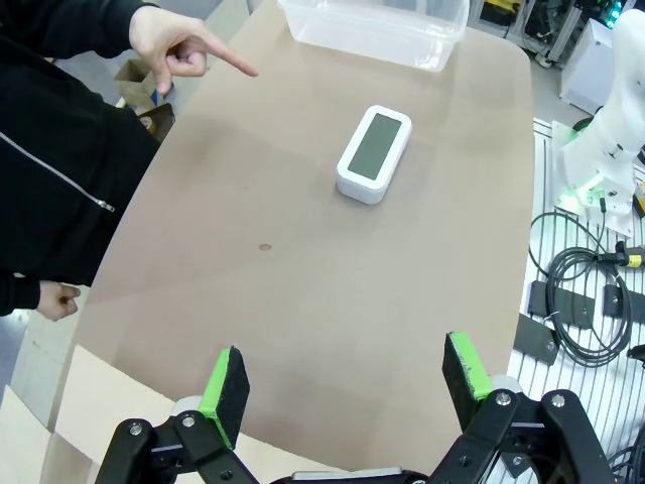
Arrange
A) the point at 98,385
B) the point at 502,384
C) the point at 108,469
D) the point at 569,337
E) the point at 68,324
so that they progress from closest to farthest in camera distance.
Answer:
1. the point at 108,469
2. the point at 502,384
3. the point at 98,385
4. the point at 569,337
5. the point at 68,324

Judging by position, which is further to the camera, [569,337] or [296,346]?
[569,337]

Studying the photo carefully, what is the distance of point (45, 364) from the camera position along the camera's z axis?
1.320 m

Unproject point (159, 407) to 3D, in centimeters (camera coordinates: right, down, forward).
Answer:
(-15.9, 16.0, 31.2)

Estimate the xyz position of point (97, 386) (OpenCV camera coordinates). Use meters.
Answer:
(-0.240, 0.151, 0.321)

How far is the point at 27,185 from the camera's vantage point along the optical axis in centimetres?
40.0

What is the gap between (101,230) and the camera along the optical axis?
57.4cm

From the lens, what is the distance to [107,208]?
0.554 meters

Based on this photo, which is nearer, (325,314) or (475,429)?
(475,429)

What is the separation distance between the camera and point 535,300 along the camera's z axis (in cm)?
57.4

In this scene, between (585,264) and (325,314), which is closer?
(325,314)

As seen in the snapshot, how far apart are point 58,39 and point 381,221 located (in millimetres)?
549

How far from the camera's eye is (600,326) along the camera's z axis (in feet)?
1.819

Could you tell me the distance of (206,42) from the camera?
0.375 meters

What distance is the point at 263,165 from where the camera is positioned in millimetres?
532

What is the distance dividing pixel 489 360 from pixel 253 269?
13.13 inches

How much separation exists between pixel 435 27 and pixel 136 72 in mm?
1700

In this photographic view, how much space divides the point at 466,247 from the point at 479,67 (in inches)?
14.86

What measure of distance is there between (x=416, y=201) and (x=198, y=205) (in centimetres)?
31.7

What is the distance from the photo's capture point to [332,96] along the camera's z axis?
574 millimetres

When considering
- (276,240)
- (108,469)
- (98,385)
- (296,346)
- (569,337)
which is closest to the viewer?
(108,469)

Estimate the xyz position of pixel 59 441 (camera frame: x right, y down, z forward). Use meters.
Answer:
(-0.321, 0.240, 0.319)

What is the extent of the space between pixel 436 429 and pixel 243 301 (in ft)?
0.972
